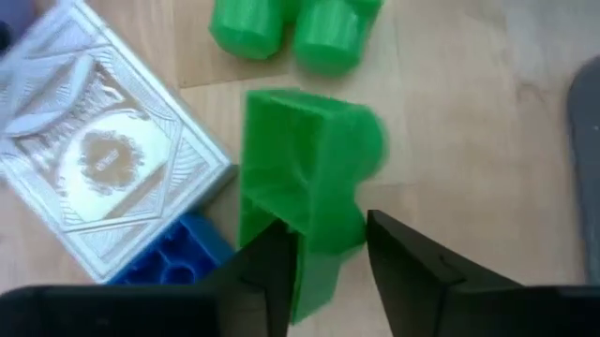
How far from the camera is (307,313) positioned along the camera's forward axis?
97mm

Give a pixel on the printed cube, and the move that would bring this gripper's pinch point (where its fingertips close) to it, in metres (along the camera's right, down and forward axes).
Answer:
[103,159], offset (-0.081, -0.022, -0.002)

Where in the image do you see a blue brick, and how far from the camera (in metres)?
(179, 253), 0.107 metres

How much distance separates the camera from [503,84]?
125 millimetres

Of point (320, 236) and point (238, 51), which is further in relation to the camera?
point (238, 51)

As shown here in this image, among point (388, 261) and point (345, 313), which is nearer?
point (388, 261)

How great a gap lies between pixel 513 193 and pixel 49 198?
0.175 m

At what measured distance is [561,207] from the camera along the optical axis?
12.0cm

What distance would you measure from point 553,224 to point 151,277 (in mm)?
156

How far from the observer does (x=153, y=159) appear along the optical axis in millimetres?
108

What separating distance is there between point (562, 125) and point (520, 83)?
0.024 meters

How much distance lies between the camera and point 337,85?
12.6 cm

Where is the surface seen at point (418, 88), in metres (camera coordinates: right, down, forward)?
(0.049, -0.034, 0.125)

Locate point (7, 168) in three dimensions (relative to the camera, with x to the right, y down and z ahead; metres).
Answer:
(-0.104, -0.001, 0.107)

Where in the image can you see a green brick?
(305,169)

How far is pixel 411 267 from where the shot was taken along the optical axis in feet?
0.231

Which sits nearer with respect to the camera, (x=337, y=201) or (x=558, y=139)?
(x=337, y=201)

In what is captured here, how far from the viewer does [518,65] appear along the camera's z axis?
0.125 m

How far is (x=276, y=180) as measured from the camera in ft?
0.316

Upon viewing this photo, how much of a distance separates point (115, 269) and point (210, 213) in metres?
0.037
